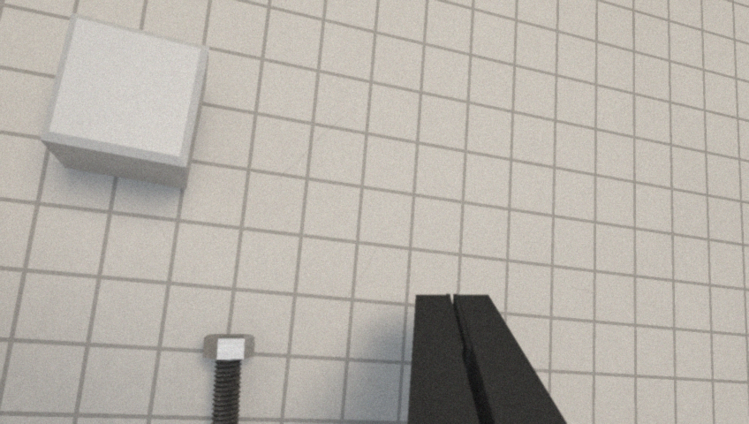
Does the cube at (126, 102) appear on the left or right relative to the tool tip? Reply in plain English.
Aligning the TCP with the cube at (126, 102) requires a shift to the left.
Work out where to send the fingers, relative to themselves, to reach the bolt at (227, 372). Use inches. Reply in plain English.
Relative to the jaws and in their own frame, the bolt at (227, 372) is 1.9 inches left, 0.3 inches down and 0.3 inches back.
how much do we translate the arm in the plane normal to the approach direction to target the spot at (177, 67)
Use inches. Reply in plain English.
The lateral and vertical move bringing the gripper in line with the spot at (177, 67) is 2.1 inches left and 2.0 inches up.
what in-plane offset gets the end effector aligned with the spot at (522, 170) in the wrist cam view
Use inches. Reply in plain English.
Lining the jaws up with the spot at (522, 170) requires a translation of 1.0 inches right and 0.6 inches up.
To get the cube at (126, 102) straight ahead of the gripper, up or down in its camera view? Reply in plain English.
To be aimed dead at the cube at (126, 102), I should move in my camera view up.
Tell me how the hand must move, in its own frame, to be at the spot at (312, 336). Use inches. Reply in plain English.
The arm brings its fingertips to the spot at (312, 336) by translating the gripper 1.2 inches left, 0.4 inches down and 0.3 inches forward.
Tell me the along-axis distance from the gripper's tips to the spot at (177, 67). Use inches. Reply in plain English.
Depth-wise, along the approach, the spot at (177, 67) lies in front of the fingers by 0.4 inches.
